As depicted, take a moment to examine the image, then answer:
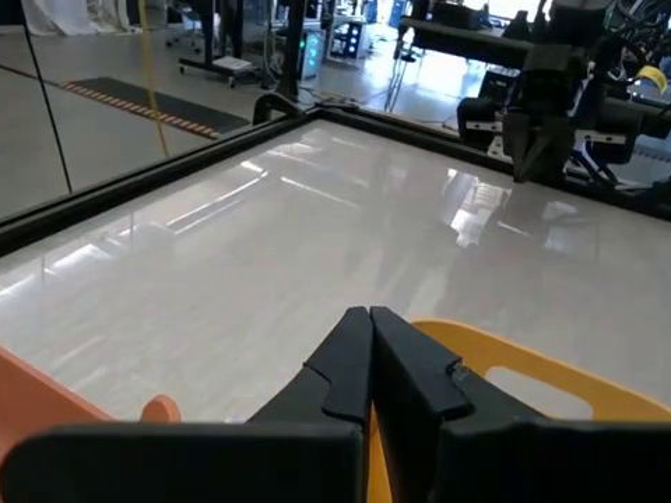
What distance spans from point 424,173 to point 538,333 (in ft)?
1.013

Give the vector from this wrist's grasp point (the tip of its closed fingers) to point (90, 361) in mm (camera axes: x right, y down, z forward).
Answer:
(-146, 42, 140)

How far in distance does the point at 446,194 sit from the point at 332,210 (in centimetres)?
18.9

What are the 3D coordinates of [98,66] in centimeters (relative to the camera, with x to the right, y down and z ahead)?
(-193.7, -151.3, 363.9)

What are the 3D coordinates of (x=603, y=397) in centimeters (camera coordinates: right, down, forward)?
(12.2, 6.7, 20.7)

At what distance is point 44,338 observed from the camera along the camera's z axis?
0.843 ft

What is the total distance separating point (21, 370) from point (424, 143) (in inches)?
27.65

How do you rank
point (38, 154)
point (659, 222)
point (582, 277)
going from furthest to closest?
point (38, 154)
point (659, 222)
point (582, 277)

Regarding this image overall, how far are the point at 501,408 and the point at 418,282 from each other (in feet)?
1.120

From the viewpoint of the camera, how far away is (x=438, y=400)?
0.207 ft

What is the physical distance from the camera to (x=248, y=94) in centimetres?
358.3

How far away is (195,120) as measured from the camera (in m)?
2.913

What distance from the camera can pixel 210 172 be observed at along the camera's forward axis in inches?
18.90

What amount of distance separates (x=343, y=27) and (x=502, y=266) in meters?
4.355

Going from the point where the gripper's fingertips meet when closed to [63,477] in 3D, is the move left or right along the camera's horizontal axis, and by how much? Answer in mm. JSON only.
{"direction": "left", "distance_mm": 29}

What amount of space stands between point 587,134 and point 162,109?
116.96 inches

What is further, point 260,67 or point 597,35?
point 260,67

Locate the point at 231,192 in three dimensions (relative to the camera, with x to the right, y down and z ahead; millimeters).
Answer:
(-104, -59, 451)

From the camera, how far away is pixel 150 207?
39.9cm

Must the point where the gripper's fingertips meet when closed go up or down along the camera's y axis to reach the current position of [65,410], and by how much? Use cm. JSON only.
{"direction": "down", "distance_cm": 4.5}

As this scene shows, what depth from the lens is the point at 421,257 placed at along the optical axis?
0.435 metres

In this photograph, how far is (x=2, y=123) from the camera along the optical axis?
2.510m

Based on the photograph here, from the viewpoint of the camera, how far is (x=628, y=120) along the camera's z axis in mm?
491

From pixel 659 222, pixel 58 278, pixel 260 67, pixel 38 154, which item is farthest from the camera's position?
pixel 260 67

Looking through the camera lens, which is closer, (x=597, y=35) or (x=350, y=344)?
(x=350, y=344)

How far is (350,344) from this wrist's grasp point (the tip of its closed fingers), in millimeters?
27
